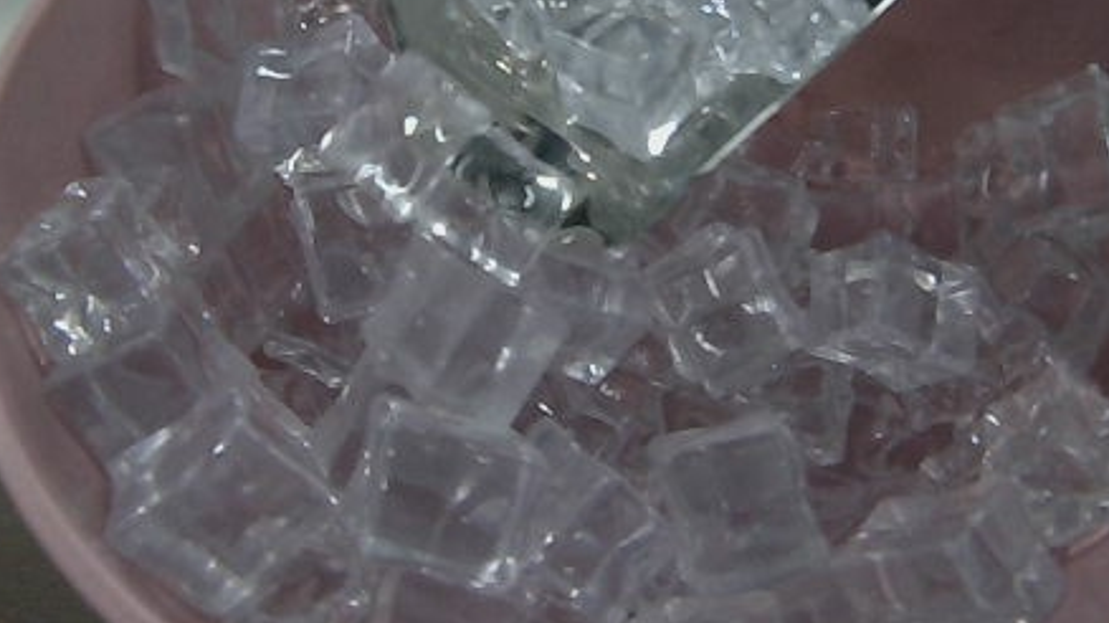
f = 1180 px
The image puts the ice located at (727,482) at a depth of 7 inches.
